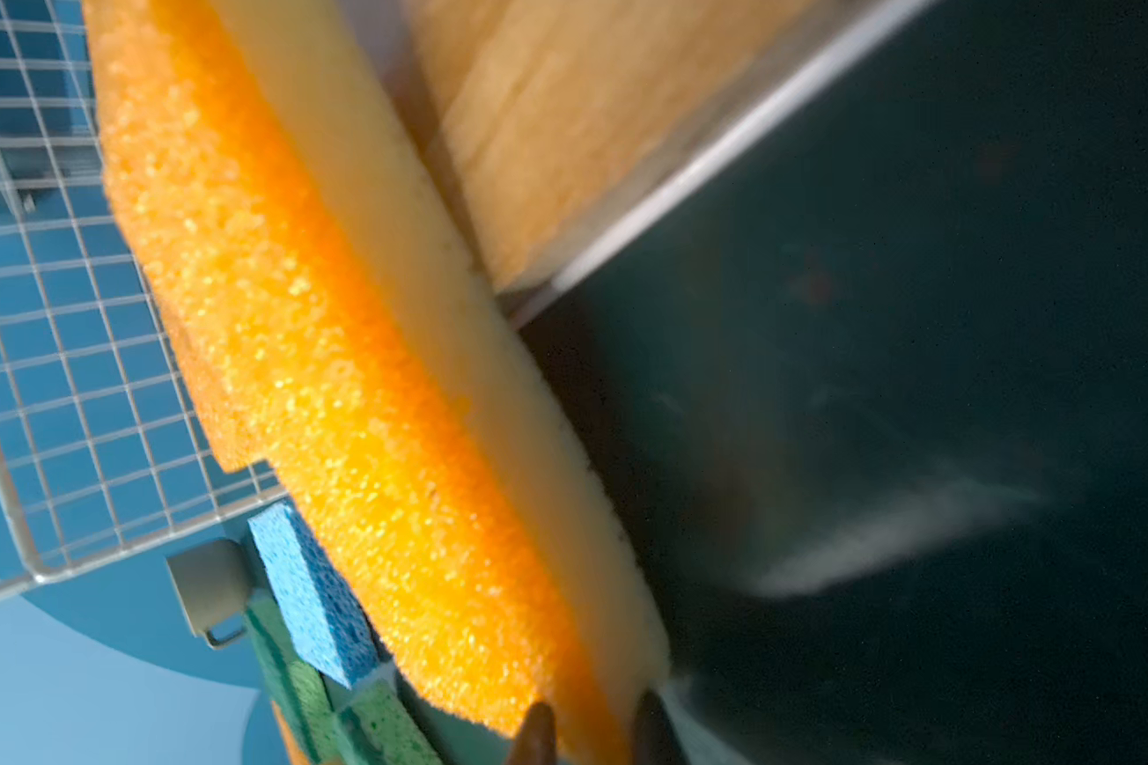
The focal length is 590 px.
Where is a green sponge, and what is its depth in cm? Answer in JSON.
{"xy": [293, 680], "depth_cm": 36.6}
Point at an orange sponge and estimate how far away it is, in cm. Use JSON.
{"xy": [305, 259], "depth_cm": 7.3}
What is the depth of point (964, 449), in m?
0.053
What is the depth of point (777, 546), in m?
0.072
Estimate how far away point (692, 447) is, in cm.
7.8
